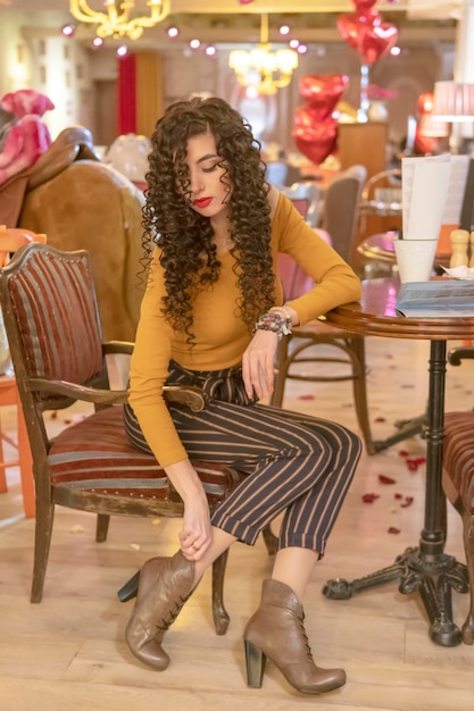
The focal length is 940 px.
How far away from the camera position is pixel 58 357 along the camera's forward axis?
7.70 feet

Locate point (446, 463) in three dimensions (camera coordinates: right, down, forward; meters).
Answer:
(0.50, 0.26, 2.26)

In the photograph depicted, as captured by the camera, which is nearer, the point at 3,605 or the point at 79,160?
the point at 3,605

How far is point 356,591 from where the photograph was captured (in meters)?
2.41

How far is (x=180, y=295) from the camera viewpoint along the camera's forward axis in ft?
6.46

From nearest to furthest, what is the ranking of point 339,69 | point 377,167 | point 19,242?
point 19,242, point 377,167, point 339,69

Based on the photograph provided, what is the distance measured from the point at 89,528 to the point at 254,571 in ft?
1.95

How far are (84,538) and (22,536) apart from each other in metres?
0.19

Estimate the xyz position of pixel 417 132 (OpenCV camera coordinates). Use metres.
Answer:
(1.80, -2.23, 9.36)

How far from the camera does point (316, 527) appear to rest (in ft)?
6.43

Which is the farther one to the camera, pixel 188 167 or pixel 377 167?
pixel 377 167

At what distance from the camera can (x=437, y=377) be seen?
2.28 m

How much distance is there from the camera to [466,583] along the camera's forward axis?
2.37 m

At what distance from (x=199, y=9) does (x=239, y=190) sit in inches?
368

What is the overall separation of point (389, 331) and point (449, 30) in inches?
479

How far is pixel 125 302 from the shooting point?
13.5ft

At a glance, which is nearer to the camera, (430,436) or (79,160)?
(430,436)

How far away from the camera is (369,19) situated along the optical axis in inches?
311

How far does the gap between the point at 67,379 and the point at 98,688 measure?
0.77 meters

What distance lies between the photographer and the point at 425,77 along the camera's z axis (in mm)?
15062

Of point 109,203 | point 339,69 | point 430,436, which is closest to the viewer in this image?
point 430,436

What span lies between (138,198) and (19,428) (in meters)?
1.48

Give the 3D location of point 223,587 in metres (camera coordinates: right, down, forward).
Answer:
(-0.03, 0.58, 2.35)
